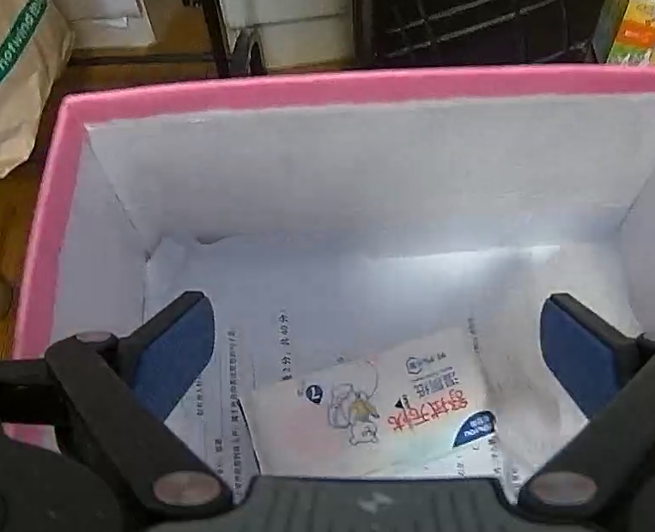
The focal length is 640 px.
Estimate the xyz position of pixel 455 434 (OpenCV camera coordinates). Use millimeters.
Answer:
(42, 58, 210)

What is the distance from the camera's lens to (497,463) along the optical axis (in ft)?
0.696

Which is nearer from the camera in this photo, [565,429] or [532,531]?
[532,531]

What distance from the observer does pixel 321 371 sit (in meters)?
0.222

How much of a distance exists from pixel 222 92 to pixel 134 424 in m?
0.113

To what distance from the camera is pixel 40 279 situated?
14.9cm

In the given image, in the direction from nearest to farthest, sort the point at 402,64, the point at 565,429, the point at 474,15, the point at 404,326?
the point at 565,429 → the point at 404,326 → the point at 474,15 → the point at 402,64

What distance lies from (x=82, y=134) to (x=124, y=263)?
0.056m

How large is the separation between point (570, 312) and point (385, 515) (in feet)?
0.306

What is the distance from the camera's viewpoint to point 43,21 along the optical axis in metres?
0.863

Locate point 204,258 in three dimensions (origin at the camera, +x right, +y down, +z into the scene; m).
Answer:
(-0.048, -0.002, 0.250)

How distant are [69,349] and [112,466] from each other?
40 millimetres

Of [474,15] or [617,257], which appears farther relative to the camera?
[474,15]

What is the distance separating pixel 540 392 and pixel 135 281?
0.157 meters

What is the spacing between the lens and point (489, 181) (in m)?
0.214

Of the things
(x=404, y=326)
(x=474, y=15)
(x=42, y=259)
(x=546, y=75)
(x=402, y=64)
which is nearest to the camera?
(x=42, y=259)

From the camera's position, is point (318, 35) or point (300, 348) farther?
point (318, 35)

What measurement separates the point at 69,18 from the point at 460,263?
43.19 inches

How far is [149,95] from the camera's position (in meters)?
0.171

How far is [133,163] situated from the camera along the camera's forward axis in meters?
0.195

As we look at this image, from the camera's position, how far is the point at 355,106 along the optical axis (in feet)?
0.584

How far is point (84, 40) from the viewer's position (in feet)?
3.747

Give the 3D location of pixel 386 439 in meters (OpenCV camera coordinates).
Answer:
(0.019, 0.059, 0.212)
